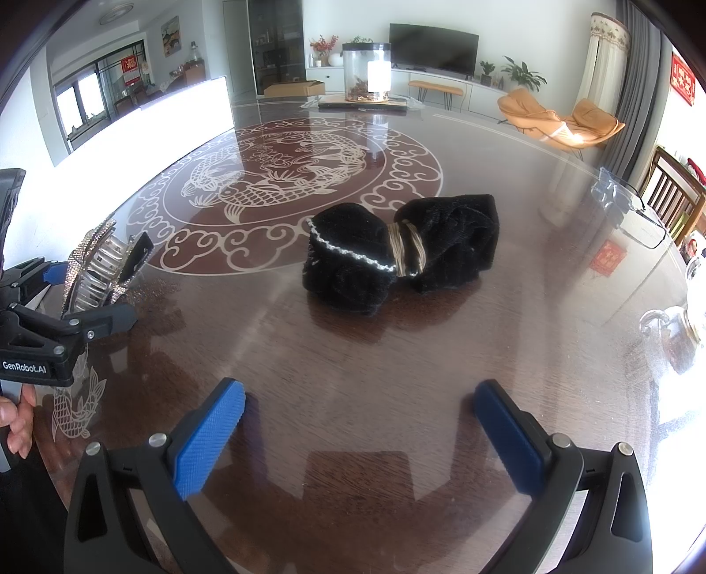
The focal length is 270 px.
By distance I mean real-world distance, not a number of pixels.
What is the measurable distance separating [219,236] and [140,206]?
0.165m

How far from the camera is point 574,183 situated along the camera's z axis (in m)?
0.268

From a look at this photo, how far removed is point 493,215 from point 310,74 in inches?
133.69

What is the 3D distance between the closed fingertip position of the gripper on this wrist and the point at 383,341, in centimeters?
2.2

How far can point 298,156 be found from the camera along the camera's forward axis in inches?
10.17

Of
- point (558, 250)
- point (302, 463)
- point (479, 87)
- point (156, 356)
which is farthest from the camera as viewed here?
point (479, 87)

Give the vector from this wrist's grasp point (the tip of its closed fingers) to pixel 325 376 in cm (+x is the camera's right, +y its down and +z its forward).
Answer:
(-1.6, -0.3, -0.8)

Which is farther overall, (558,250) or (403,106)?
(403,106)

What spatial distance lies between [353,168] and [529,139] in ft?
1.272

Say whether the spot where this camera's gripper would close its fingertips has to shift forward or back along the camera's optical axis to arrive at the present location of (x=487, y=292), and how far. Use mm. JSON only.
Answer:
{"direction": "forward", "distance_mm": 20}

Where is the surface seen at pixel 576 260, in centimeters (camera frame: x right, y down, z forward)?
(18.4, -3.6, 17.1)

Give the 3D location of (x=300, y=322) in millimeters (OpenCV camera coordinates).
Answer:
(-29, 10, 138)

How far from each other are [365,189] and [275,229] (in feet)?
0.274

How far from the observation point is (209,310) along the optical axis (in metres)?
0.142

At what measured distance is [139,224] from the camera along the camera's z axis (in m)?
0.203

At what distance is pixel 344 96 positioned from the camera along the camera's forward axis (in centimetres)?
42.7

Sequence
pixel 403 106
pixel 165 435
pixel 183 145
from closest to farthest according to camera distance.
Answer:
pixel 165 435, pixel 183 145, pixel 403 106

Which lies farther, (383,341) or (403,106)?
(403,106)

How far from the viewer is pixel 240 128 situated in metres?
0.355

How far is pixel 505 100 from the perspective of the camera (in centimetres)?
131.2

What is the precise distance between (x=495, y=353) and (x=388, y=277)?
0.069 metres

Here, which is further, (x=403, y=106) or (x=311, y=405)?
(x=403, y=106)

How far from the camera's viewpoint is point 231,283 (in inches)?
6.07

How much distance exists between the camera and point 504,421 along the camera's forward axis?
0.080 metres

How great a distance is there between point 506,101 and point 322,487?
7.279 feet

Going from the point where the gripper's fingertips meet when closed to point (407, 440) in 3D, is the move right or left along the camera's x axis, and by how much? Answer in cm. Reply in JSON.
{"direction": "right", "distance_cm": 2.0}

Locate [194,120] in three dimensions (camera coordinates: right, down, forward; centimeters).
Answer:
(-24.4, -27.4, 28.3)
